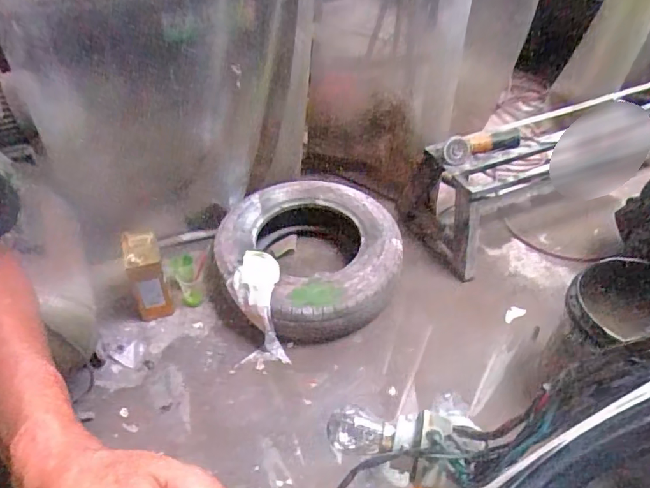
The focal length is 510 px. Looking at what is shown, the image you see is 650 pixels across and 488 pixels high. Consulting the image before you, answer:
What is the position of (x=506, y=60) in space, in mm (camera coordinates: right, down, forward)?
(870, -875, 2521)

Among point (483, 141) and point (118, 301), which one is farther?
point (483, 141)

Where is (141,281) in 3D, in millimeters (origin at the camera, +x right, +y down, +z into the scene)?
(-578, 119, 1579)

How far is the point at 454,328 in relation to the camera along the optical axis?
6.092ft

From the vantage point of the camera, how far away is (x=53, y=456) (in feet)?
0.86

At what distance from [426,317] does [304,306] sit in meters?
0.58

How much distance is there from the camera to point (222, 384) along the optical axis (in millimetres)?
1492

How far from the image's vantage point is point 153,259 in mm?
1532

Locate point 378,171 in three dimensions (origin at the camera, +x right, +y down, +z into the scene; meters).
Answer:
(0.233, -0.316, 2.270)

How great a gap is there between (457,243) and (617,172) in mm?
1003

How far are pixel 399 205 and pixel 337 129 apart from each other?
454 mm

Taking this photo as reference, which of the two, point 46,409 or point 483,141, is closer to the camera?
point 46,409

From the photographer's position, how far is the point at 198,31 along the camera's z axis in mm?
1641

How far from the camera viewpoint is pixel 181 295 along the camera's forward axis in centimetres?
168.2

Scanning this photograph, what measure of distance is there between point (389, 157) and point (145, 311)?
1.20m

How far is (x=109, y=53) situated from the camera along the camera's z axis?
1495 millimetres

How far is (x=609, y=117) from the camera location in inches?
90.79

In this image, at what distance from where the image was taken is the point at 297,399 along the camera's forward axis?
144.9 centimetres

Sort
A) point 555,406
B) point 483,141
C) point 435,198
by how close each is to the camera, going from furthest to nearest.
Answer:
1. point 435,198
2. point 483,141
3. point 555,406

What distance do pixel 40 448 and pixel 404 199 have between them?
6.555 feet

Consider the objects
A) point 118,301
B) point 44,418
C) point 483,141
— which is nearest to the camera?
point 44,418

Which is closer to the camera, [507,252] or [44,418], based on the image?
[44,418]

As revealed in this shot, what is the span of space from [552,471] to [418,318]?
1727 mm
